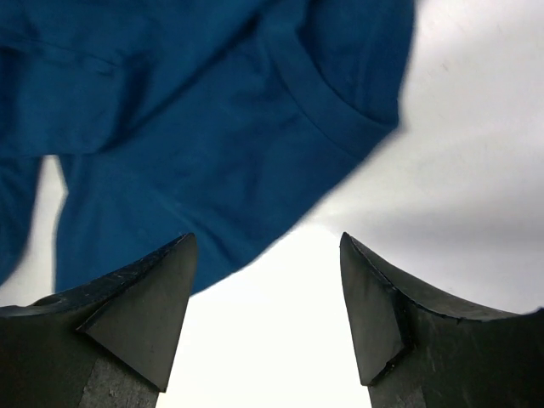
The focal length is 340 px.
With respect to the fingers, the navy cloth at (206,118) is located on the left.
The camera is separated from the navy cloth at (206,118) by 0.234 m.
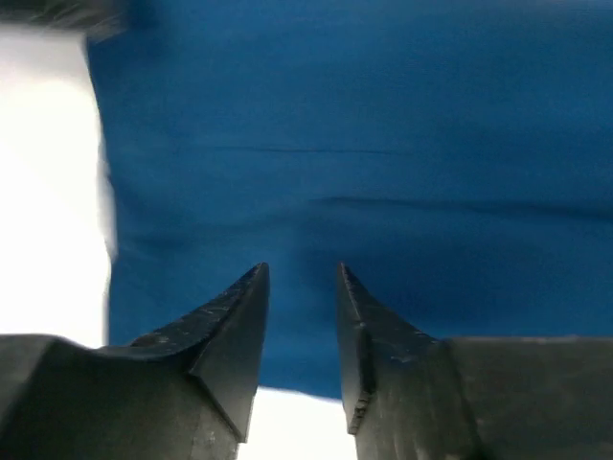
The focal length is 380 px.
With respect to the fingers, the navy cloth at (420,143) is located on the right.
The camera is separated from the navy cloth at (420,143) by 0.151 m.
